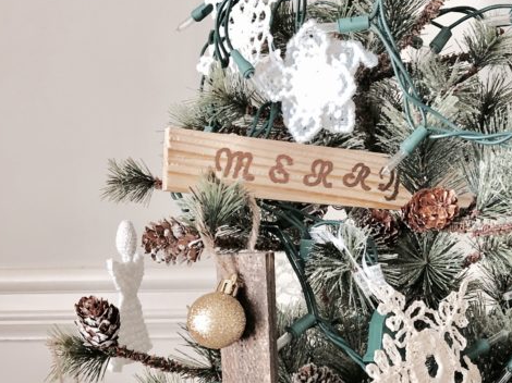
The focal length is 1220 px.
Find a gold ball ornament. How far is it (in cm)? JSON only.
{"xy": [217, 317], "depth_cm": 65.6}
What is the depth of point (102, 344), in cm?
69.6
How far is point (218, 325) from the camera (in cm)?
65.6
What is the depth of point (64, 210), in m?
1.056
